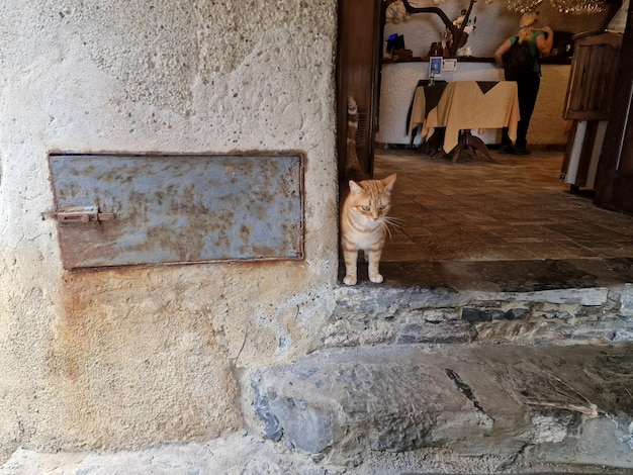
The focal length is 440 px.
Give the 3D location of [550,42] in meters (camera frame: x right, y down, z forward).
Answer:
(3.04, -2.53, 5.75)

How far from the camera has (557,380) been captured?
154 centimetres

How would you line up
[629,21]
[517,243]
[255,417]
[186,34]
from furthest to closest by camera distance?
1. [629,21]
2. [517,243]
3. [255,417]
4. [186,34]

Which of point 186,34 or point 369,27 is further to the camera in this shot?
point 369,27

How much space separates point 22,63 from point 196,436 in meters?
1.43

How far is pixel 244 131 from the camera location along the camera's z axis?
58.9 inches

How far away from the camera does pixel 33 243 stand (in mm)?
1497

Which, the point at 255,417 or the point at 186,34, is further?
the point at 255,417

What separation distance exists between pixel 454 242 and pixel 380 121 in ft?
15.2

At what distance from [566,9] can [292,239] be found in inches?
256

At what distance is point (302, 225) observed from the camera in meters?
1.61

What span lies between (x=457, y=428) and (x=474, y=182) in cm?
288

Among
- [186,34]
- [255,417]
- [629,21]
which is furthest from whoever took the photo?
[629,21]

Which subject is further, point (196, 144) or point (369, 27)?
point (369, 27)

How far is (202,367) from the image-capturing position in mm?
1688

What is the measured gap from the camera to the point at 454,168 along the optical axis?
4770 millimetres

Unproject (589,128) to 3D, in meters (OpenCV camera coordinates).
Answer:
(2.04, -0.81, 3.31)

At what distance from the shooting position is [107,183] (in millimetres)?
1476

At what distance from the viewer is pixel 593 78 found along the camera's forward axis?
3.20 meters

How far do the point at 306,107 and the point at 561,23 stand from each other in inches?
257

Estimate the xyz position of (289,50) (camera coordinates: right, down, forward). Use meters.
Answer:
(-0.09, -0.61, 1.44)

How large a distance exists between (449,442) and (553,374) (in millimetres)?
462

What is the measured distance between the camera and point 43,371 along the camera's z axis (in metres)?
1.61
